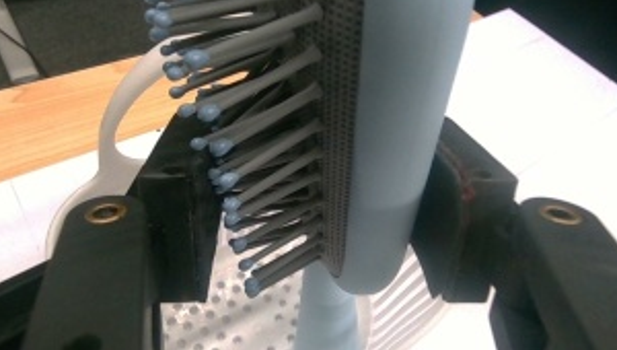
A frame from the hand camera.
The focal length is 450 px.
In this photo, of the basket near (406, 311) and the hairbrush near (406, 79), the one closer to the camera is the hairbrush.
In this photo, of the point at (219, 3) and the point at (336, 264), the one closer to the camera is the point at (219, 3).
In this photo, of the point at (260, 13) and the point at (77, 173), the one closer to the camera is the point at (260, 13).
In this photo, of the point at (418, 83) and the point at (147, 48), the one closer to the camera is the point at (418, 83).
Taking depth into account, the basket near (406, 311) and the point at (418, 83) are 0.19 metres apart.
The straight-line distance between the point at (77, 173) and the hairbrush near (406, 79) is 0.24 metres.
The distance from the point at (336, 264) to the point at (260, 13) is 0.06 metres.
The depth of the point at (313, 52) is 0.07 metres.
